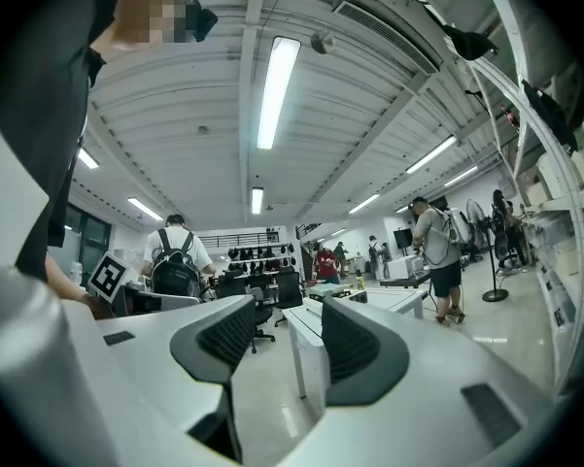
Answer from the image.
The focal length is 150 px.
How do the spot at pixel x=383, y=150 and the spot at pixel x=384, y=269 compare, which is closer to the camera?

The spot at pixel x=383, y=150.

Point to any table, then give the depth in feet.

x=303, y=324, 2.2 ft

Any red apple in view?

No.

